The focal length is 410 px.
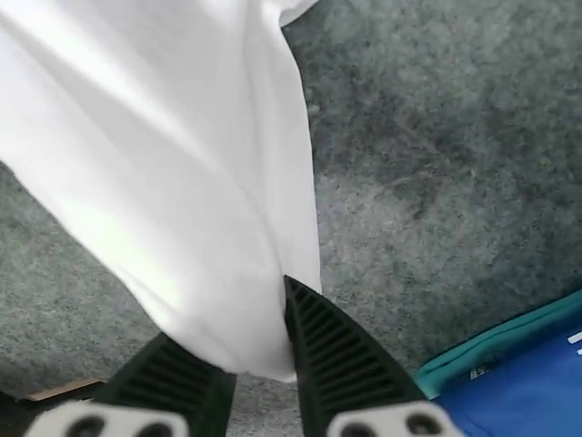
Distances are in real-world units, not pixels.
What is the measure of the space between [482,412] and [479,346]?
34 millimetres

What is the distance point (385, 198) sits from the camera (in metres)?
0.190

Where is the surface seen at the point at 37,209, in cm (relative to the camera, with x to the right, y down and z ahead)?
(-12.8, -0.4, 20.1)

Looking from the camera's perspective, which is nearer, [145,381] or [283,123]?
[145,381]

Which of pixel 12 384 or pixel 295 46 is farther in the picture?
pixel 12 384

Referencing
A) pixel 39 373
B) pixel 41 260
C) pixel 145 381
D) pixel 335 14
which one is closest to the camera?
pixel 145 381

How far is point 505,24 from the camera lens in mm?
155

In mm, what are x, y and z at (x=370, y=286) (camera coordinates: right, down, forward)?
(37, 35, 213)

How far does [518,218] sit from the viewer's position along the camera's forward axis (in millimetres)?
191

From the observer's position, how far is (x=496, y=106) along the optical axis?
0.169 meters

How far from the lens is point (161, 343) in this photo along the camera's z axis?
0.315ft

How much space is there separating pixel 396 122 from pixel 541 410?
15.2cm

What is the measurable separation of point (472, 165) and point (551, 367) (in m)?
0.097

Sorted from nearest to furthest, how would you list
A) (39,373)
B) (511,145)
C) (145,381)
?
1. (145,381)
2. (511,145)
3. (39,373)

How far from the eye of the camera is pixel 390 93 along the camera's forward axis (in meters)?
0.168

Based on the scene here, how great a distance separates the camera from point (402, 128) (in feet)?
0.573

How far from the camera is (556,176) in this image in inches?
7.12

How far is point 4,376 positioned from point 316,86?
0.263m

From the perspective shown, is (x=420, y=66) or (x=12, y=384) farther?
(x=12, y=384)

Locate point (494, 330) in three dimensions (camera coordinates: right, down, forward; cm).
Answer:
(10.3, 5.9, 21.9)

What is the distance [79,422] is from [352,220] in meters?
0.145

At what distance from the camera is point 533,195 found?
0.608 feet
